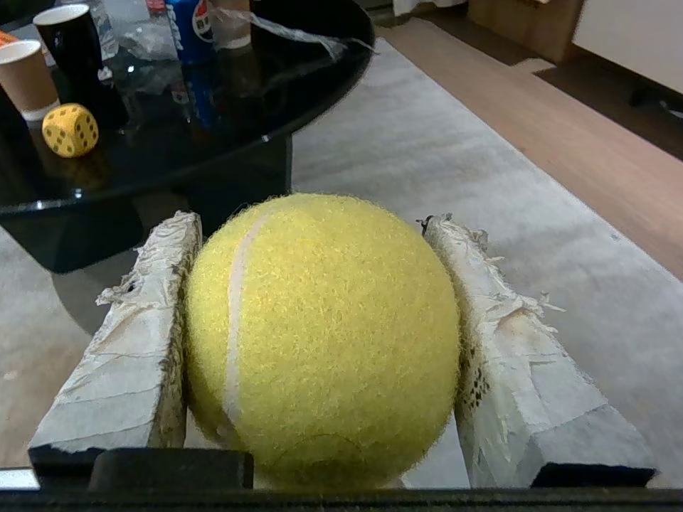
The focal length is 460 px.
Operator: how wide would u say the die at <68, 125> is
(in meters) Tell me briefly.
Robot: Measured across, the die at <68, 125> comes to 0.067 meters.
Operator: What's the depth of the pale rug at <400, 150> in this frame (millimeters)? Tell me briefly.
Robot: From where the picture was taken, the pale rug at <400, 150> is about 1257 millimeters away.
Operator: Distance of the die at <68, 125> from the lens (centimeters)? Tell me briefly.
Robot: Along the camera's viewing axis, the die at <68, 125> is 57.7 centimeters out.
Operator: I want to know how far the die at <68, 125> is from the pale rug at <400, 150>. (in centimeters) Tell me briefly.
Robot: Between the die at <68, 125> and the pale rug at <400, 150>, the distance is 92.1 centimeters.
